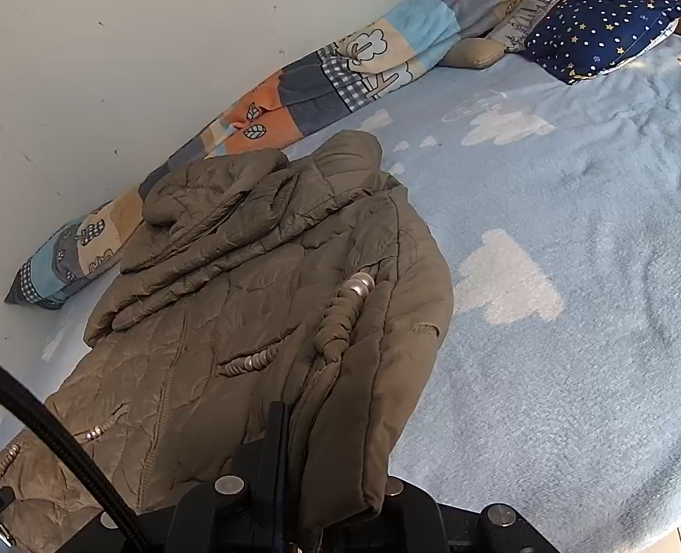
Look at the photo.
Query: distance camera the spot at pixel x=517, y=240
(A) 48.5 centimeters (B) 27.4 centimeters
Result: B
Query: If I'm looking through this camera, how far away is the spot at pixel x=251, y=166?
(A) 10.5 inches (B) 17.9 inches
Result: B
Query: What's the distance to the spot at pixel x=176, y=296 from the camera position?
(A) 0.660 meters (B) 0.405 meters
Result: B
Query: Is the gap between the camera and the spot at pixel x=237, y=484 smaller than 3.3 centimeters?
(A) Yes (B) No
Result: B
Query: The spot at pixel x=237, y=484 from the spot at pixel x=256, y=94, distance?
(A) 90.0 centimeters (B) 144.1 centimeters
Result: A
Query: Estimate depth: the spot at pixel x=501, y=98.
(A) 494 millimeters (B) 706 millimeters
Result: A
